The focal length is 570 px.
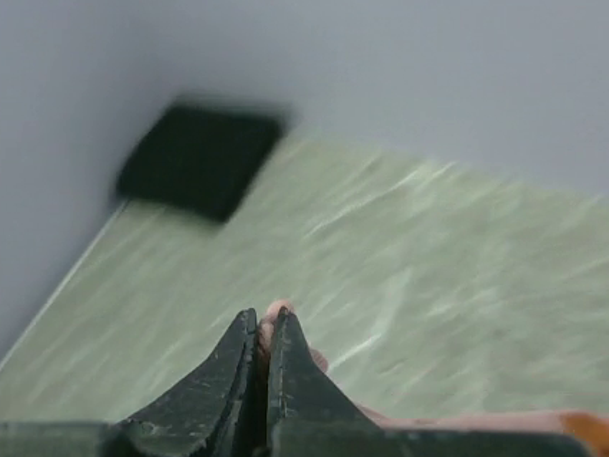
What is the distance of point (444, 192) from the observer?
732 mm

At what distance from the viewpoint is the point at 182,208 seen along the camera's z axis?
82.3 centimetres

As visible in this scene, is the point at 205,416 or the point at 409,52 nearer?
the point at 205,416

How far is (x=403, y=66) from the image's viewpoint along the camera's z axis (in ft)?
2.181

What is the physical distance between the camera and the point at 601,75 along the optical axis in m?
0.544

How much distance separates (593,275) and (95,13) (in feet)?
2.469

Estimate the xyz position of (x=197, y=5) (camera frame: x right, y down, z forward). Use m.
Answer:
(-0.145, -0.301, 0.768)

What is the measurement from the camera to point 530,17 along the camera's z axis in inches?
21.04

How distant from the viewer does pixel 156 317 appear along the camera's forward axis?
747 mm

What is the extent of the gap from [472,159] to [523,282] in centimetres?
18.0

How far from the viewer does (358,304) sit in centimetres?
67.5

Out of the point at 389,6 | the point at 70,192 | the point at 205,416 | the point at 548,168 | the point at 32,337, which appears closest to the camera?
the point at 205,416

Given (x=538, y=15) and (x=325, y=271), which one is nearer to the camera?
(x=538, y=15)

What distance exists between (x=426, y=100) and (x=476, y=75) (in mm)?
80

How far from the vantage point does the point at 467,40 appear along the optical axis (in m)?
0.591

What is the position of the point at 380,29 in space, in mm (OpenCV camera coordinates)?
(84, -221, 639)

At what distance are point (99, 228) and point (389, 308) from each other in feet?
1.699

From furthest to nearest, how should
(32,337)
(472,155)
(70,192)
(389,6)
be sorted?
(70,192) > (32,337) > (472,155) > (389,6)

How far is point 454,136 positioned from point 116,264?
1.663 ft

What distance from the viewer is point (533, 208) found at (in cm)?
68.3

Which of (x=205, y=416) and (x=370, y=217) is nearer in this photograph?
(x=205, y=416)

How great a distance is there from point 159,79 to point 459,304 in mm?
631

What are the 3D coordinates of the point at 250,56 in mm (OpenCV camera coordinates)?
(-77, -240, 798)
